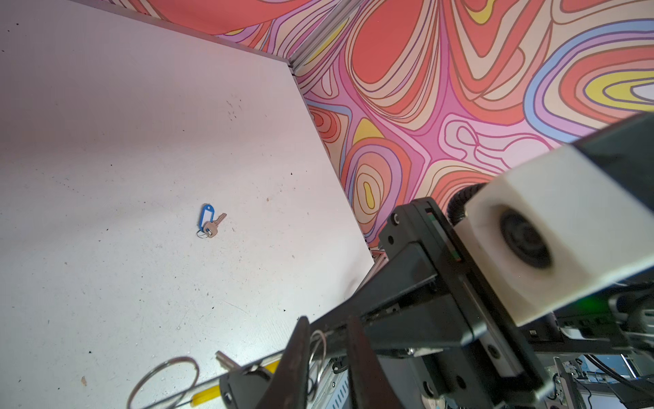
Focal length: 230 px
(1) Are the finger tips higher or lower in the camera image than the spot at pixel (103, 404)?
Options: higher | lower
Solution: higher
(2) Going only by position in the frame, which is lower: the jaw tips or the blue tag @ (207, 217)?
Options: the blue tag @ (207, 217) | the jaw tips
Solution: the jaw tips
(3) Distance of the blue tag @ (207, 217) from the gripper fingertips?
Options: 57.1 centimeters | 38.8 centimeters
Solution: 38.8 centimeters
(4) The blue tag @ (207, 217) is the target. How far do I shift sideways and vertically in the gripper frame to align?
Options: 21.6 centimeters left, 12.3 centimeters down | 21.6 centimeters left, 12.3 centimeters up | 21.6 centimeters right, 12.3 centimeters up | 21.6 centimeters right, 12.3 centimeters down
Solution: 21.6 centimeters left, 12.3 centimeters down
